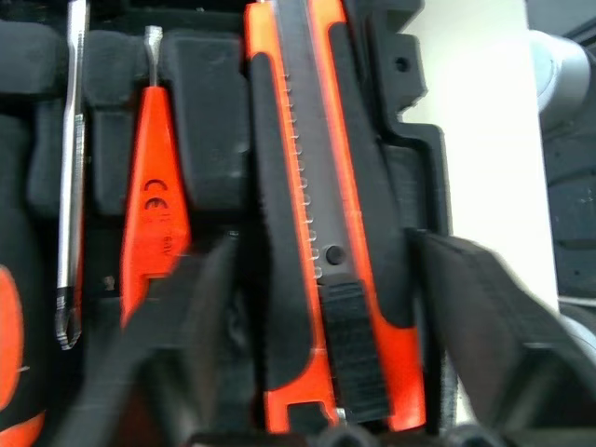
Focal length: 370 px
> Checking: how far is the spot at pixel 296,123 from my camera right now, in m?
0.100 m
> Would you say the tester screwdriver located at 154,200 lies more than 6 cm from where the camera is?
yes
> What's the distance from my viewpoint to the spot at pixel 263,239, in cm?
9.9 cm
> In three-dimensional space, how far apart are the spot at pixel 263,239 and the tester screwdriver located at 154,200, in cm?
3.0 cm
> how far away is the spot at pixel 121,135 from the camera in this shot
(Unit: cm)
9.8 cm
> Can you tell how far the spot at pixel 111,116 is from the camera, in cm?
9.7 cm
